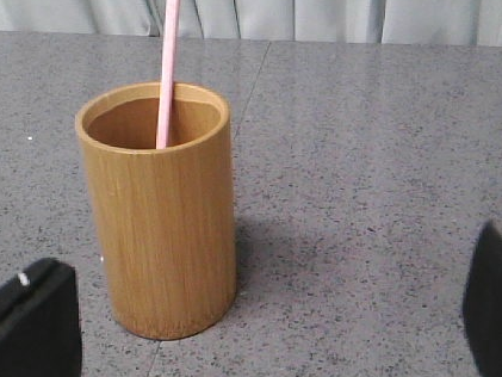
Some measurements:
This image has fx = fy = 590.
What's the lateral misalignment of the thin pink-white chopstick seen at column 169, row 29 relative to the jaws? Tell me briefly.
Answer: 2.1 in to the left.
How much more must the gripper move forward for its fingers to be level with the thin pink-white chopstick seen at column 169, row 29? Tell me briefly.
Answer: Something like 8.9 in.
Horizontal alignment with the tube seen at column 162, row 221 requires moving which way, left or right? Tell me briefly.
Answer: Left, as far as I can tell.
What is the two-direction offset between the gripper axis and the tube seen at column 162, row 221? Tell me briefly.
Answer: Go 2.0 in to the left and 3.0 in down.
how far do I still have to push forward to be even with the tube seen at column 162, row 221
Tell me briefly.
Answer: 6.6 in along the approach axis.
